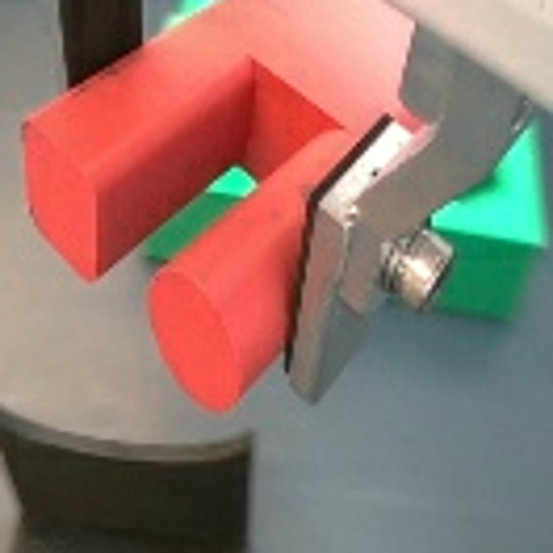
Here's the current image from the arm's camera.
the spot at (316,416)–the spot at (190,266) distance (mm) = 258
farther from lens, the spot at (316,416) or the spot at (190,266) = spot at (316,416)
depth reading for the spot at (43,316) (mm) = 393
depth at the spot at (90,358) (mm) = 379
depth to the spot at (370,488) (mm) = 349
distance from camera to the spot at (102,299) (mm) = 403
